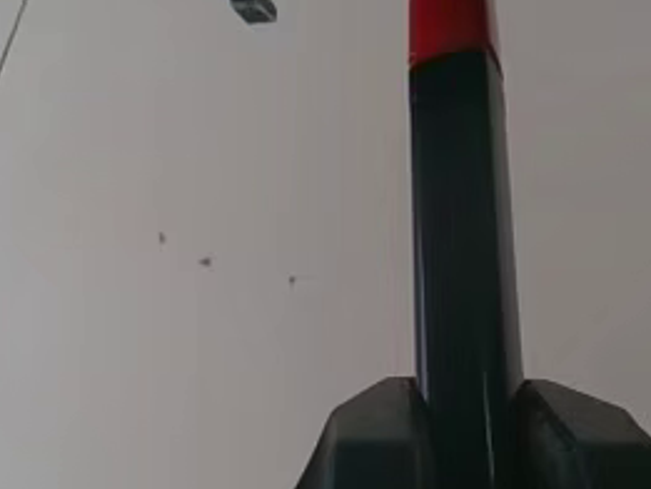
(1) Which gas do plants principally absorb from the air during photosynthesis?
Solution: Plants principally absorb carbon dioxide during photosynthesis.
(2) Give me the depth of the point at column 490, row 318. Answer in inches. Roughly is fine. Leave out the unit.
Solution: 4
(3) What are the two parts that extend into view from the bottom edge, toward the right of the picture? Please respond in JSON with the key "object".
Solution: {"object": "gripper fingers"}
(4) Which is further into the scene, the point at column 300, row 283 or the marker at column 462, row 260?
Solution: point at column 300, row 283
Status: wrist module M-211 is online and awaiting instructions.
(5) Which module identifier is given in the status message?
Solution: The module identifier given is M-211.
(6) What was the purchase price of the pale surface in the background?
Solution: The price of the pale surface cannot be determined from the photo.
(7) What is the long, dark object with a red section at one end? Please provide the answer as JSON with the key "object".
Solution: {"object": "a stick-shaped item resembling a marker or pen"}
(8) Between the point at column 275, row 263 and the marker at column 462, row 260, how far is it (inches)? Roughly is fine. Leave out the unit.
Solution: 5
